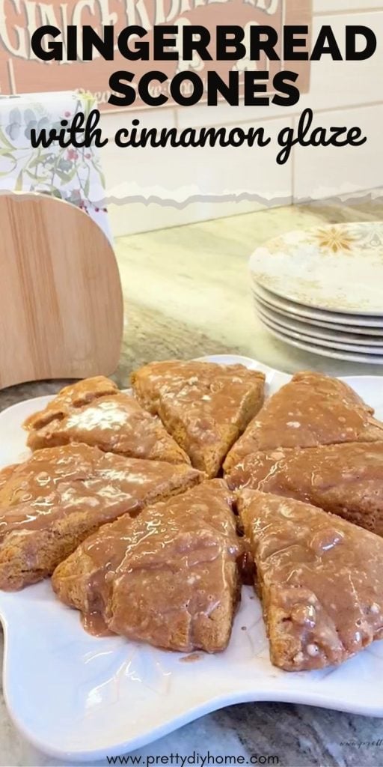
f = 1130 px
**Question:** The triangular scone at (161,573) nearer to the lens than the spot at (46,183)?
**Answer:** Yes.

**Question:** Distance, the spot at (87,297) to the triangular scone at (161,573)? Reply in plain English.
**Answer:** Just about 22.3 cm.

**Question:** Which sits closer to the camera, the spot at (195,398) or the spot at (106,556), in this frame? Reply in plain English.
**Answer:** The nearer one is the spot at (106,556).

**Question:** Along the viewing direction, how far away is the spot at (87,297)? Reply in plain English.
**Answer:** The depth is 68.9 cm.

